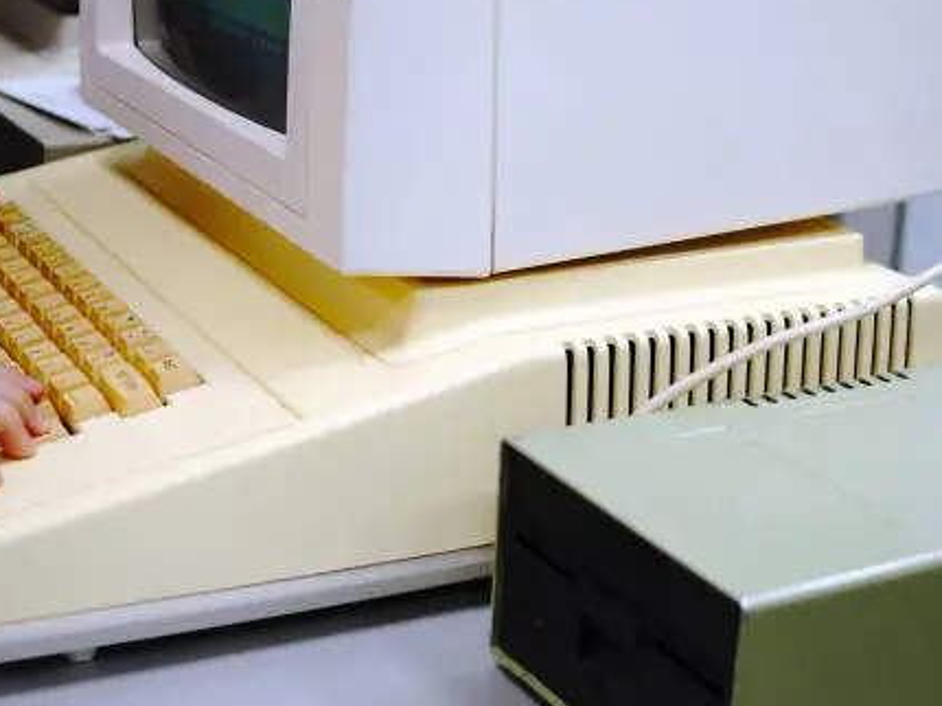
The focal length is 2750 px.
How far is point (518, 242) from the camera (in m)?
1.402
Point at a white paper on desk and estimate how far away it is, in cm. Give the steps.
Location: (62, 104)
Edges: (3, 80), (134, 137)
Span in the image = √((134 - 3)² + (137 - 80)²) = 143 px
Real span ≈ 9.5 cm
Distance from the camera = focal length · real span / span in the image = 2750 · 9.5 / 143 = 182.7 cm
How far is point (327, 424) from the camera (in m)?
1.351
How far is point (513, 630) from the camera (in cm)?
133.9
